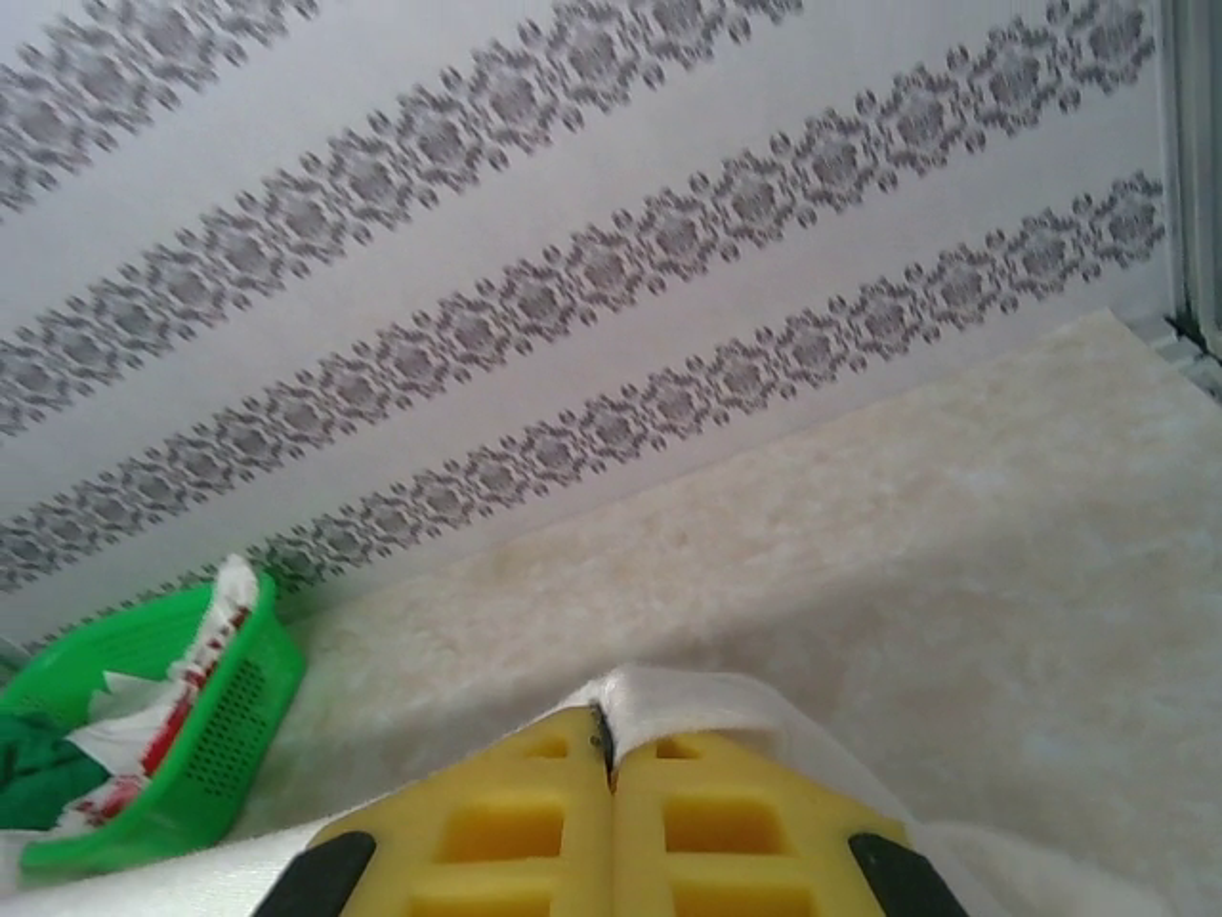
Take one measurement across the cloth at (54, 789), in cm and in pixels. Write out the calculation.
True size ≈ 7.6 cm
Opposite edges: (54, 725), (54, 824)
Size in the image = 824 - 725 = 99 px
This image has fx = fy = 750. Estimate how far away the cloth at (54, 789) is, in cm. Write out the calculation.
Depth = focal length * true size / size in the image = 750 * 7.6 / 99 = 57.6 cm
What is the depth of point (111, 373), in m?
0.628
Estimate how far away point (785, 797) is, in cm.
6.9
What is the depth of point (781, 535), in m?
0.565
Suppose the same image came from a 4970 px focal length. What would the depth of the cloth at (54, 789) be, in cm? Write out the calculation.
Depth = focal length * true size / size in the image = 4970 * 7.6 / 99 = 381.5 cm
